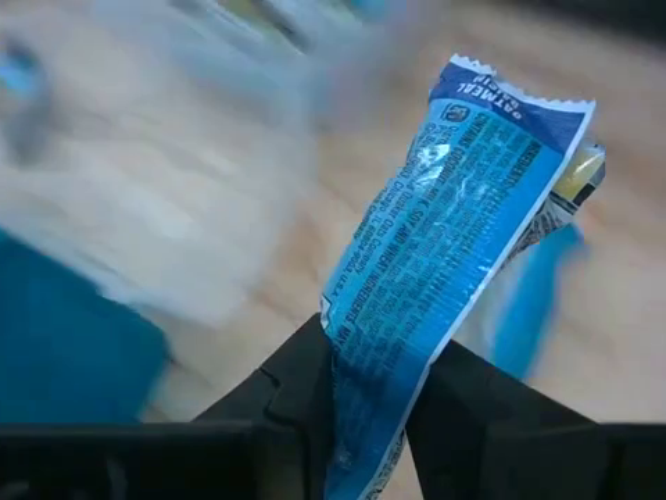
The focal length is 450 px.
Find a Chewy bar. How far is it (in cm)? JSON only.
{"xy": [458, 203], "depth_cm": 8.7}
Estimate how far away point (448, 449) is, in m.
0.072
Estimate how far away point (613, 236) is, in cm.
22.4
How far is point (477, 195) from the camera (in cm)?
8.6
